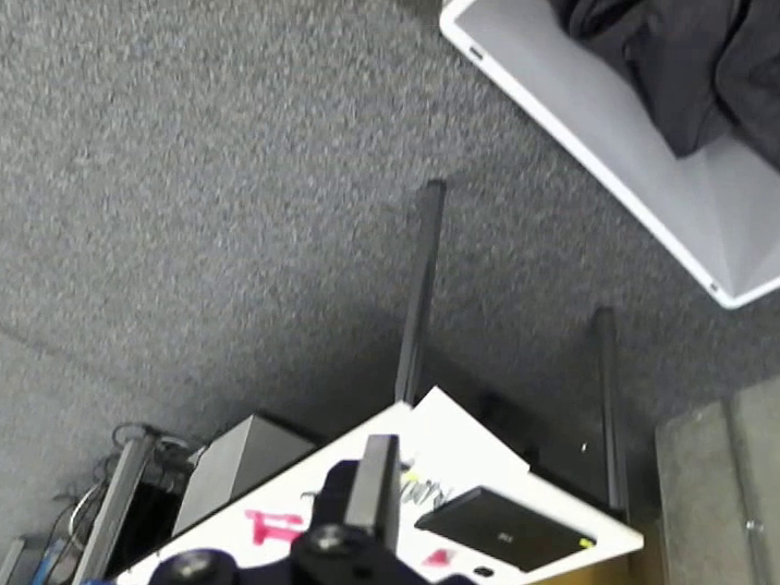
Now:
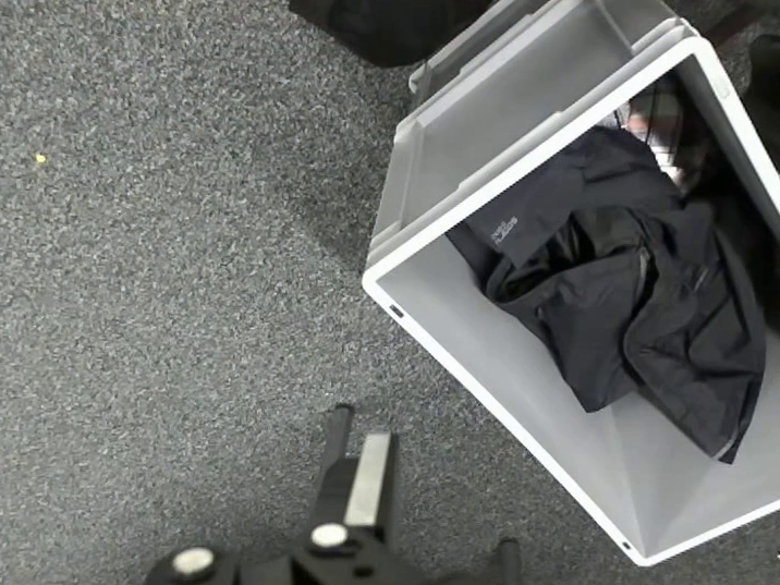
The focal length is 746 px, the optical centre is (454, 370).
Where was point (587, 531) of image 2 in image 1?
[683, 297]
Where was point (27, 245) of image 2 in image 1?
[116, 38]
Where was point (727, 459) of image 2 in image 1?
out of view
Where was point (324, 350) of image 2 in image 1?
[411, 124]
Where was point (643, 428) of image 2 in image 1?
[735, 169]
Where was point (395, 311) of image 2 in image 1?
[476, 52]
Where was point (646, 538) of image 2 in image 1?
[735, 278]
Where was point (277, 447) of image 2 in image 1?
[375, 228]
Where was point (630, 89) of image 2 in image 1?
out of view
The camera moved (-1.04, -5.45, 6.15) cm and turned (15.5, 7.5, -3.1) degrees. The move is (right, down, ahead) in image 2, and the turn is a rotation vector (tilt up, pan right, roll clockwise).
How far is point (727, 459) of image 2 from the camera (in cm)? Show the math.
Same point in image 1: out of view, so can't triangulate
Depth ≈ 105.3 cm
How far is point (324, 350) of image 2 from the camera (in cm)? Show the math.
Same point in image 1: (411, 124)
Lens distortion: small
With the camera's turn undone = (411, 124) rotated by (-15.5, -7.5, 3.1) degrees = (324, 328)
Disparity in y = 328 − 350 = -22 px
Pixels from centre = 328 − 370 = -42 px
Depth = (focal length × move down − pixels from centre × move ahead) / disparity = (746 × (-5.45) − (-42) × 6.15) / (-22) = (-4065.7 − (-258.3)) / (-22) = -3807.4 / (-22) = 173.1 cm
